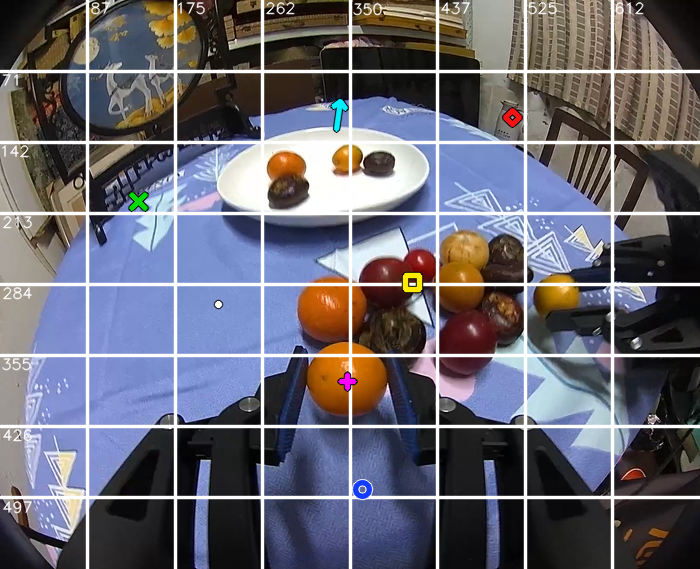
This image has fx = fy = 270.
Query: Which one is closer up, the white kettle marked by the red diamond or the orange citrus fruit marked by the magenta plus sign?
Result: The orange citrus fruit
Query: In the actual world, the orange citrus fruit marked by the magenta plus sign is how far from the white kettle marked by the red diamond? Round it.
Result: ~157 cm
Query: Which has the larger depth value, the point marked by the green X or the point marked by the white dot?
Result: The point marked by the green X
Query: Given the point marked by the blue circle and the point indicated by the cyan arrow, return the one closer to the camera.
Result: The point marked by the blue circle
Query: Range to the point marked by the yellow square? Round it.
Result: ~18 cm
